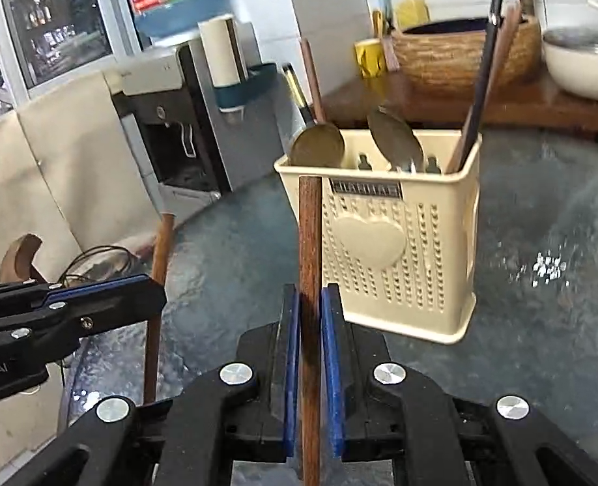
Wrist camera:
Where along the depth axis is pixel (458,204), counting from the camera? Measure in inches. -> 9in
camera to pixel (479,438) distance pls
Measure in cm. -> 7cm
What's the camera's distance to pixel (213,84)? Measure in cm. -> 93cm
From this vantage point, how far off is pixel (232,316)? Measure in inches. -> 16in
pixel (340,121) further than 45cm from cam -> Yes
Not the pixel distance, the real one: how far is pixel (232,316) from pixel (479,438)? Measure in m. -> 0.36m
